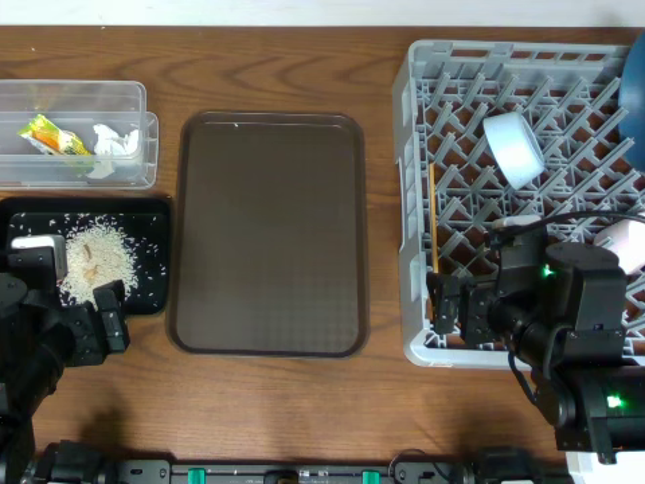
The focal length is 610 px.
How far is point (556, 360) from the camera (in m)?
0.511
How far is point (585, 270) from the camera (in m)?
0.489
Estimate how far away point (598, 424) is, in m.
0.455
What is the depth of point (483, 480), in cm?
67.8
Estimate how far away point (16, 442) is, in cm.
43.2
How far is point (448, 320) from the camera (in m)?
0.646
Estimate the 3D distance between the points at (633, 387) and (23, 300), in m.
0.463
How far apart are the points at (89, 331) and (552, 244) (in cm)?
42.4
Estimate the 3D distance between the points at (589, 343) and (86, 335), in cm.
43.2
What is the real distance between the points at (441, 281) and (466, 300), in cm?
3.1
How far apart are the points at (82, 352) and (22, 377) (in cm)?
8.9
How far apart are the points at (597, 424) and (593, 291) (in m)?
0.102
